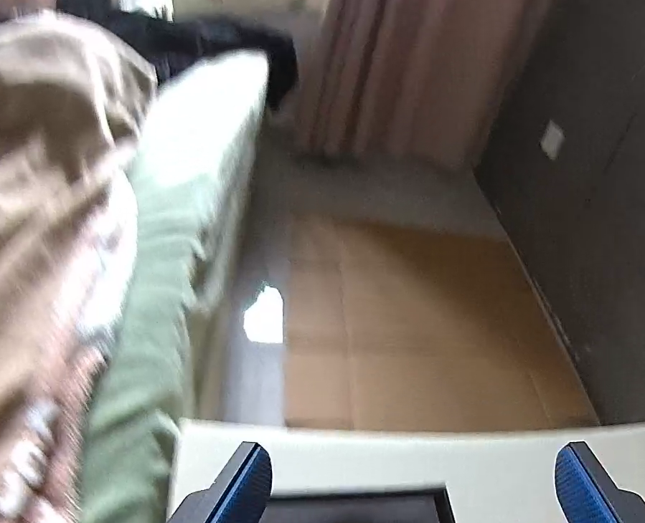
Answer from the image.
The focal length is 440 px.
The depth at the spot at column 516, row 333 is 100.0 cm.
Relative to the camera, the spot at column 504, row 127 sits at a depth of 144.1 cm.
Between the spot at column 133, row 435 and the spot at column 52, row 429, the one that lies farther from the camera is the spot at column 133, row 435.
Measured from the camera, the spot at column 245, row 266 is 107.1 cm away.
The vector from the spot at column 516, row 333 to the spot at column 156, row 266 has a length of 89.7 cm.
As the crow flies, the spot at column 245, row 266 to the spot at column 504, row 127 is 102.8 cm.
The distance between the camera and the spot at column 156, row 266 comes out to 38.2 cm.
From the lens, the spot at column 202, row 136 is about 60.1 cm away.
